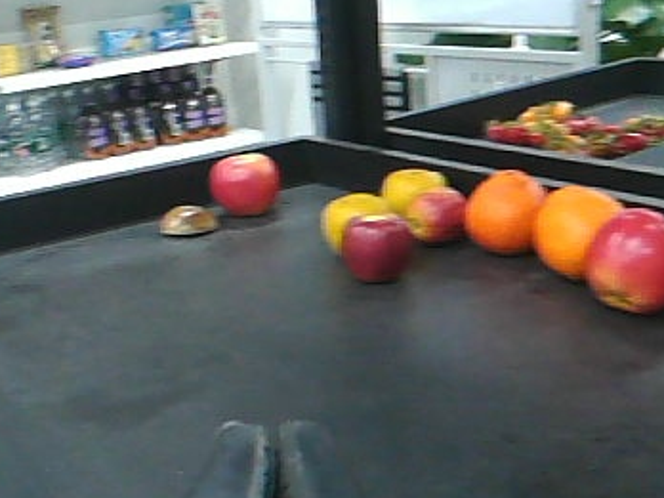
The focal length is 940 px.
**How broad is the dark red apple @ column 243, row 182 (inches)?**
That'd be about 3.8 inches.

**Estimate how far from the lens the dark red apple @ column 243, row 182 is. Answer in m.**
Depth: 1.283 metres.

